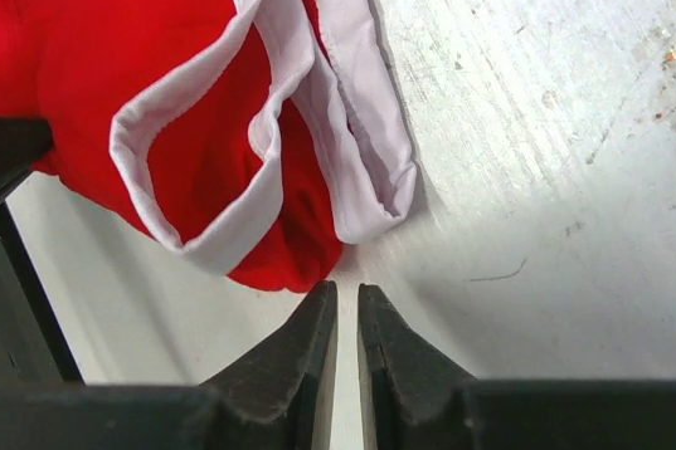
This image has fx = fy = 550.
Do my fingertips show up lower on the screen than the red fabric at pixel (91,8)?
Yes
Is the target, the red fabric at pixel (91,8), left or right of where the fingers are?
Left
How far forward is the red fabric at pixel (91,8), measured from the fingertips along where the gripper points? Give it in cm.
~11 cm
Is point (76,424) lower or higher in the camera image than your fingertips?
Lower
